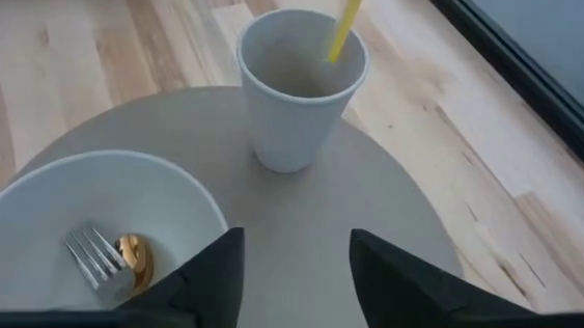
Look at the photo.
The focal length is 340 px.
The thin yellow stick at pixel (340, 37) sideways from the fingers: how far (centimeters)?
Right: 3.7 cm.
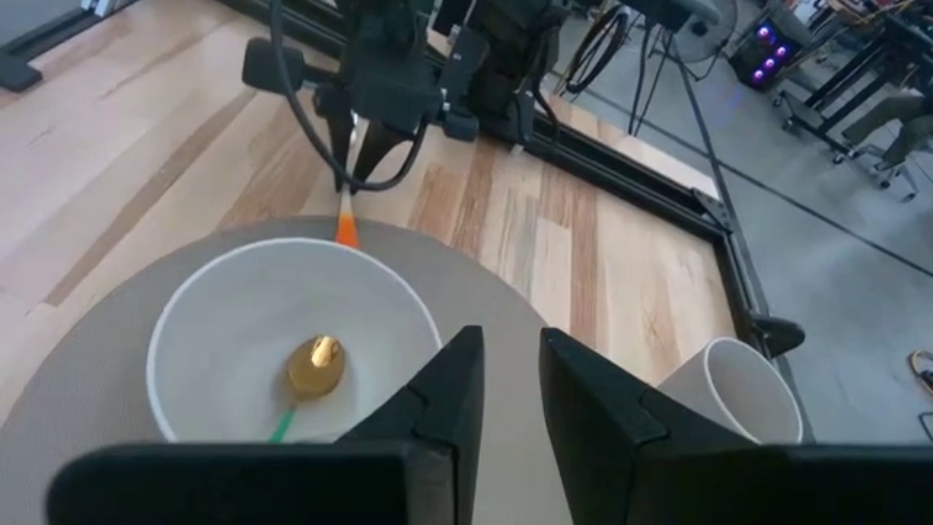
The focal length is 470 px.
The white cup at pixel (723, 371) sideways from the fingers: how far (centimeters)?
Right: 18.2 cm.
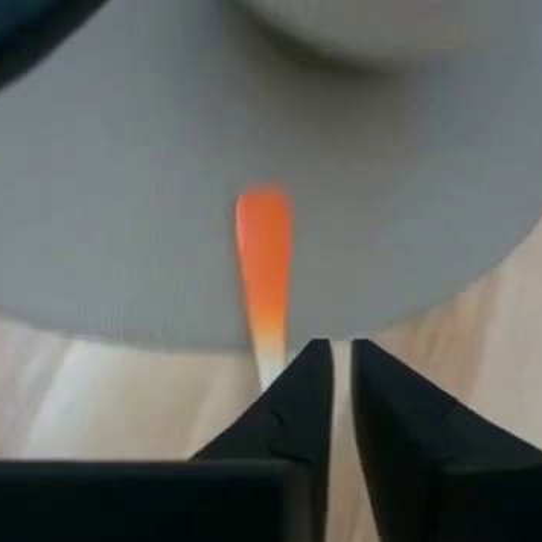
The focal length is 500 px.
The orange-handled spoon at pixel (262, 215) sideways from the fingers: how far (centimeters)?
Left: 2.3 cm.
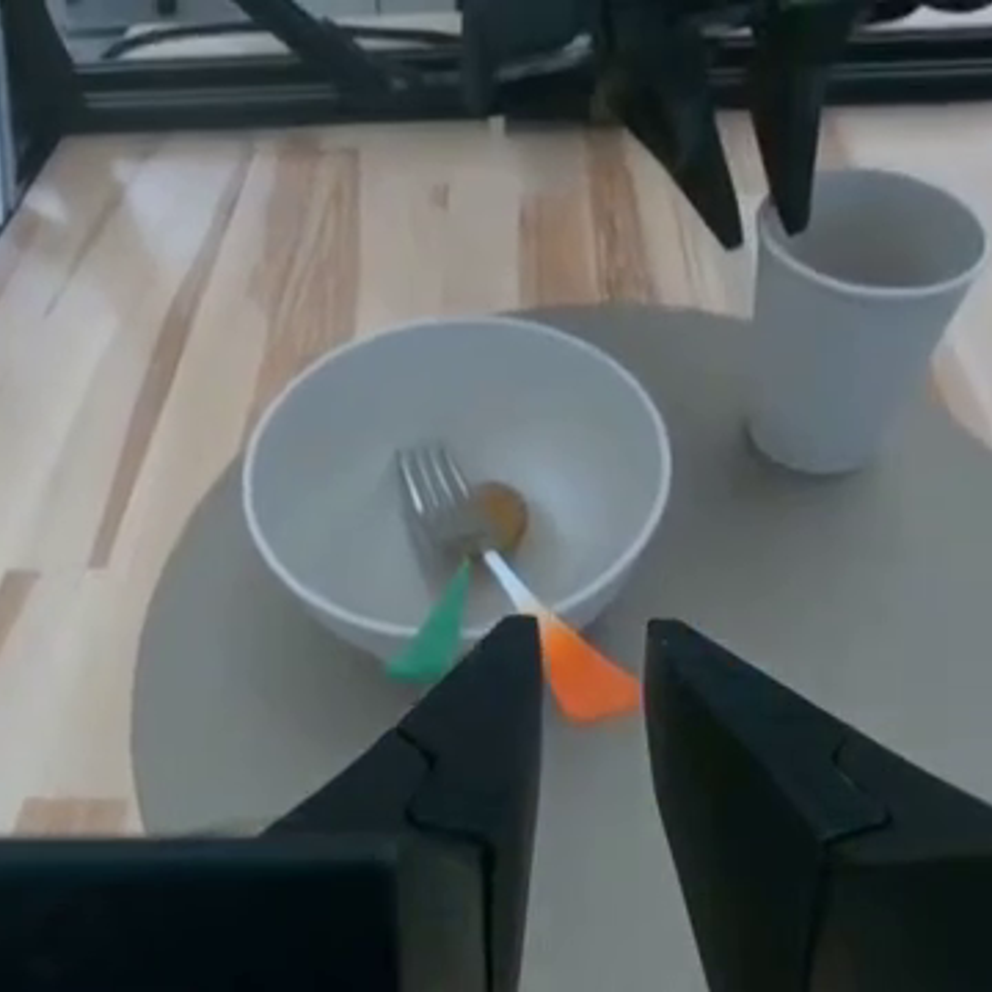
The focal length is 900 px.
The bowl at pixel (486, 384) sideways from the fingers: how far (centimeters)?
Left: 2.0 cm.
